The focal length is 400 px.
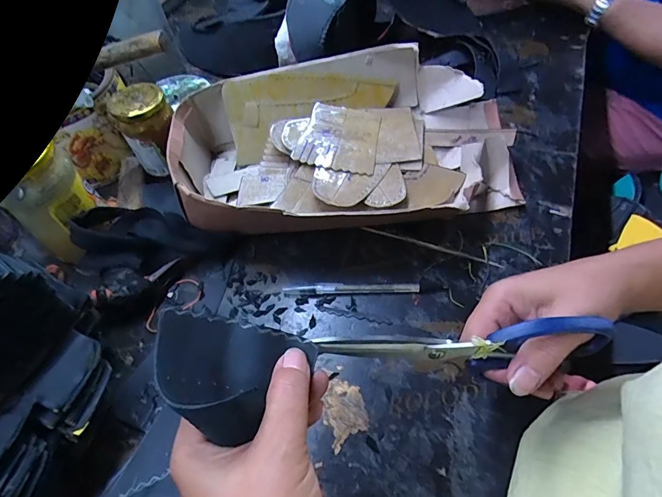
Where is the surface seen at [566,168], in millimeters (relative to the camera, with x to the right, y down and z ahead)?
(269, -91, 454)

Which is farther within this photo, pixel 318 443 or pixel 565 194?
pixel 565 194

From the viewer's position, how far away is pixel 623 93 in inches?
26.09

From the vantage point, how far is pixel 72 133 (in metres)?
0.454

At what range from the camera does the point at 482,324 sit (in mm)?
276

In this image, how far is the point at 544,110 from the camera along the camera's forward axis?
0.508 meters

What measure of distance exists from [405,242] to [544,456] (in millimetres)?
222

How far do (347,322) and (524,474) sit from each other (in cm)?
17.8

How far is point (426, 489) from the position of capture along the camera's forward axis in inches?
11.65

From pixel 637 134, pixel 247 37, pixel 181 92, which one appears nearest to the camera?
pixel 181 92

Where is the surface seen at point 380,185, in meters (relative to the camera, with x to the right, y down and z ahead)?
(0.052, -0.067, 0.423)

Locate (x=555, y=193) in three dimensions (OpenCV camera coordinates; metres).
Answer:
(0.249, -0.061, 0.442)

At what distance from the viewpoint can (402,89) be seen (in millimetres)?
477

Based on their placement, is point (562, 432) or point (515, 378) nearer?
point (515, 378)

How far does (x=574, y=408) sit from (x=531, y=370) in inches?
3.76

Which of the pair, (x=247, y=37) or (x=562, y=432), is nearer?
(x=562, y=432)

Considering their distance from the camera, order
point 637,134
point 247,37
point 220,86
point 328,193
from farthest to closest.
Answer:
point 637,134 → point 247,37 → point 220,86 → point 328,193

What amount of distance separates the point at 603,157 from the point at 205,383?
784mm

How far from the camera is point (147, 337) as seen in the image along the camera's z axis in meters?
0.386

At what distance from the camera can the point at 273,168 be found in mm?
461

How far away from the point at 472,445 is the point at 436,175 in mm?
262

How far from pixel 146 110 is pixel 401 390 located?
1.246ft

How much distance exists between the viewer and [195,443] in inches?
7.70
